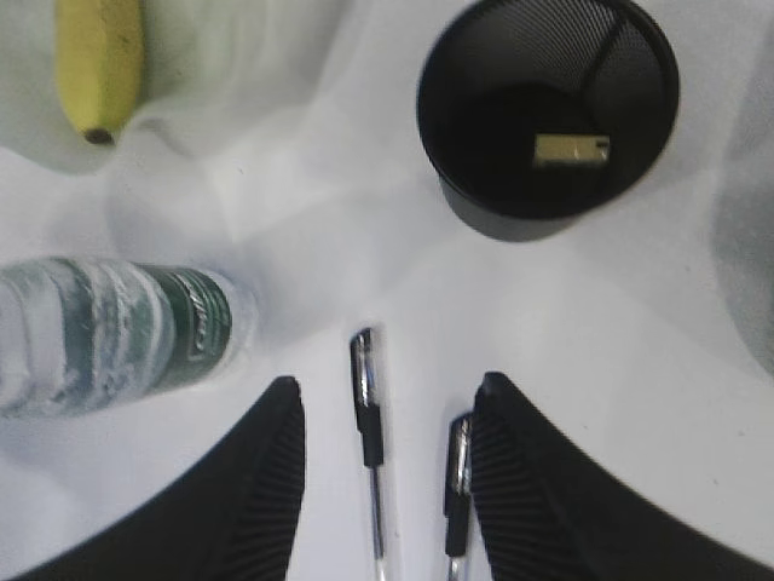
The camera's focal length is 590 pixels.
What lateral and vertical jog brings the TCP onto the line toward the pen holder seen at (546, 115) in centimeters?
8.1 cm right / 2.1 cm up
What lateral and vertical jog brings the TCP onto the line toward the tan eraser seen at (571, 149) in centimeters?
8.7 cm right / 1.1 cm up
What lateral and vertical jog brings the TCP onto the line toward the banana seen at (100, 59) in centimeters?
13.1 cm left / 4.5 cm up
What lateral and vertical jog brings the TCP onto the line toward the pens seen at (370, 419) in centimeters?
0.4 cm left / 11.4 cm down
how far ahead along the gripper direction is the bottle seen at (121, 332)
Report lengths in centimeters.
approximately 8.0 cm
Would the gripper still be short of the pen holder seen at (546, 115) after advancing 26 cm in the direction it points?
no
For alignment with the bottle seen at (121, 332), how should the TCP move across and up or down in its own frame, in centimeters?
8.9 cm left / 3.2 cm down
